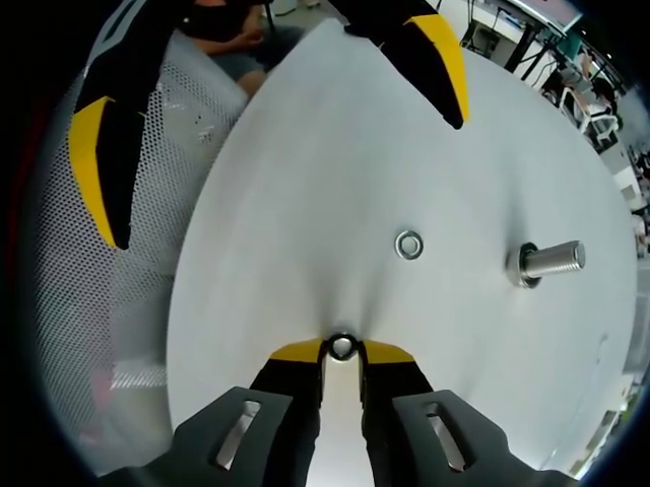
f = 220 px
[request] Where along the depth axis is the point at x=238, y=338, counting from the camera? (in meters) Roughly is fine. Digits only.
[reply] 0.12
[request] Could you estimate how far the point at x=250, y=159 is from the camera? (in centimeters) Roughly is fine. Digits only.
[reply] 15
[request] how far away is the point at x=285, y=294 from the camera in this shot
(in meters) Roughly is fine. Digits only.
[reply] 0.13
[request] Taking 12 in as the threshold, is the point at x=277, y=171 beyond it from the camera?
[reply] No.
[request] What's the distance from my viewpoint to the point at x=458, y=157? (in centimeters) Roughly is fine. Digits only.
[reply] 14
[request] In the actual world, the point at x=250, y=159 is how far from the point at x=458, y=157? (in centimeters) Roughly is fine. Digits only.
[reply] 17
